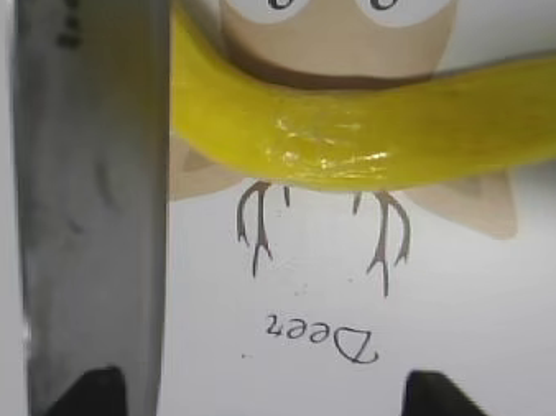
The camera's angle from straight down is 23°.
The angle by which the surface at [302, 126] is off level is 10°.
